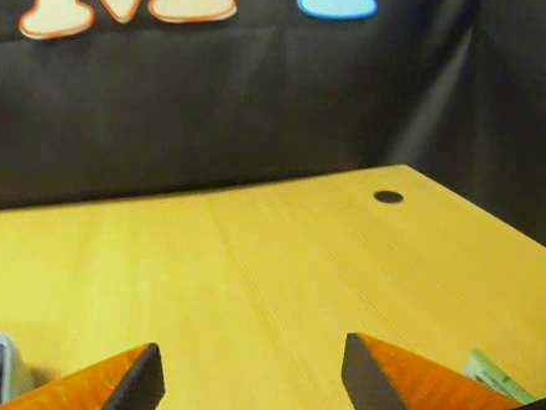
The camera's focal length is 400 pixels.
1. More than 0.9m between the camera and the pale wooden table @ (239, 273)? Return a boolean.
False
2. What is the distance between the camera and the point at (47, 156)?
0.571m
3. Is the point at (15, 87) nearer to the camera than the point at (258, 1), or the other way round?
The point at (15, 87)
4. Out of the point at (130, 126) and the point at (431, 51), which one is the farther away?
The point at (431, 51)
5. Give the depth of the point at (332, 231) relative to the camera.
0.557m
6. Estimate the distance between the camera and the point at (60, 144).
0.569m
